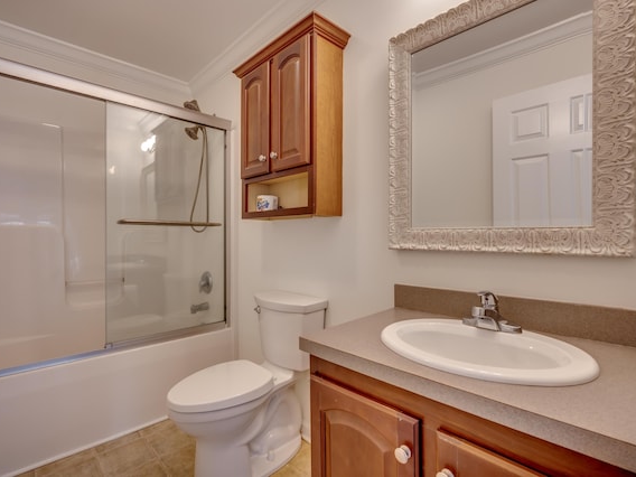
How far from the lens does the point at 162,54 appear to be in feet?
7.47

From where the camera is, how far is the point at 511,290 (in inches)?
43.4

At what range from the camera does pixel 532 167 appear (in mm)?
1067

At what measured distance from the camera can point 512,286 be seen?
110 centimetres

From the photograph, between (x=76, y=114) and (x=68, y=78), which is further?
(x=76, y=114)

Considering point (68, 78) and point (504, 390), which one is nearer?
point (504, 390)

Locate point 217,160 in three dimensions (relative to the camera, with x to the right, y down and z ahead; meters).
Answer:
(-0.75, -0.58, 2.35)

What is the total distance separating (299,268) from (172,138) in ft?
4.34

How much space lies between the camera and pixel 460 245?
119 centimetres

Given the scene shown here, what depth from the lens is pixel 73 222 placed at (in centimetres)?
227

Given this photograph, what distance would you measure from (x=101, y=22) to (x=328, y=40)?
1.51m

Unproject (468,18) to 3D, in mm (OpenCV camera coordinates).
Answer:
(537, -789, 1166)

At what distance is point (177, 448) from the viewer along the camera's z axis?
5.52 feet

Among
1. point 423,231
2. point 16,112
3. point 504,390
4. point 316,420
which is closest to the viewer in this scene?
point 504,390

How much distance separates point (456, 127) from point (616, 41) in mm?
458

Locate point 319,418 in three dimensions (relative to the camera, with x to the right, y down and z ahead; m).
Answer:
(0.00, 0.54, 0.96)

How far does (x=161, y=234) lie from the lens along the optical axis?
220 cm

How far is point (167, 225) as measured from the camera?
219cm

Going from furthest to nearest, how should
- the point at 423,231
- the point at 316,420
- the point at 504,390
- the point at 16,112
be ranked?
the point at 16,112
the point at 423,231
the point at 316,420
the point at 504,390

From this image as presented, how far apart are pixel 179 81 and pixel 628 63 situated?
111 inches

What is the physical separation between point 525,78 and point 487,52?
177mm

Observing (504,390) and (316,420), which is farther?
(316,420)

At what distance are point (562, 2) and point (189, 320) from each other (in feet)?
7.89
